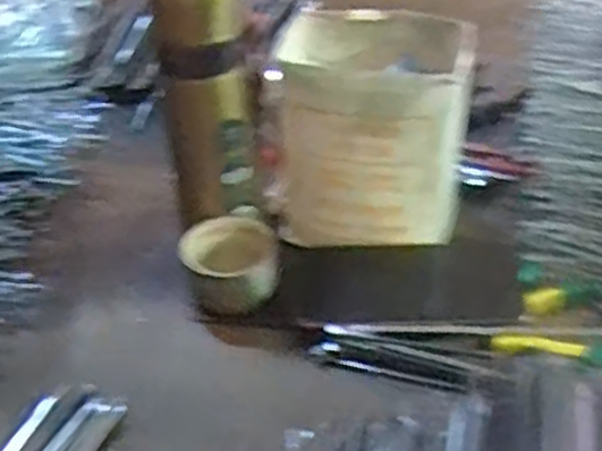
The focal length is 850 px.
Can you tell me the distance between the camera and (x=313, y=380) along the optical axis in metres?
0.551

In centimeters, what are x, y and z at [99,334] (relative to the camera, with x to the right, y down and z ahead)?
(-14.5, 7.9, 60.2)

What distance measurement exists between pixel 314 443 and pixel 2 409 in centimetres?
20.7

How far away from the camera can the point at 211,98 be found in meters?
0.561

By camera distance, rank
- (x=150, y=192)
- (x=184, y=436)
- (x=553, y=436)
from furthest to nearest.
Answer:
(x=150, y=192), (x=184, y=436), (x=553, y=436)

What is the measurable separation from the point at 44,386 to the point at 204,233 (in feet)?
0.495

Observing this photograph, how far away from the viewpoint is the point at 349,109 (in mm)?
543

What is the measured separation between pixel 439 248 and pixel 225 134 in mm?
199

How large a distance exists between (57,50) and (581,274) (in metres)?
0.533

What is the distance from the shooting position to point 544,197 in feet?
2.068

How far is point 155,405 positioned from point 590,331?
11.52 inches

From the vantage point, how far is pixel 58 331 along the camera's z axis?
0.605 m

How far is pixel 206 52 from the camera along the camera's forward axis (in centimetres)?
53.3

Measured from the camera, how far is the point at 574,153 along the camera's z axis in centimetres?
62.0

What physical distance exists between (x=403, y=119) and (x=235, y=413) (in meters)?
0.215

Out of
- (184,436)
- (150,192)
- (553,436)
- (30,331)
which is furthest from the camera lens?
(150,192)

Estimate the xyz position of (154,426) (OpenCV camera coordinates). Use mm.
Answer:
(-94, 129, 541)

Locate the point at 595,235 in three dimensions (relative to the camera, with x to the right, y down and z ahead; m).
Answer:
(0.202, 0.007, 0.599)

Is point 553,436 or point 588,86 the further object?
point 588,86

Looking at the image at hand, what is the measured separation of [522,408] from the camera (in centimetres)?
45.6

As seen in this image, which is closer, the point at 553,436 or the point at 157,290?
the point at 553,436

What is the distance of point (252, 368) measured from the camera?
0.567m

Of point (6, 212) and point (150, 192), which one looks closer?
point (6, 212)
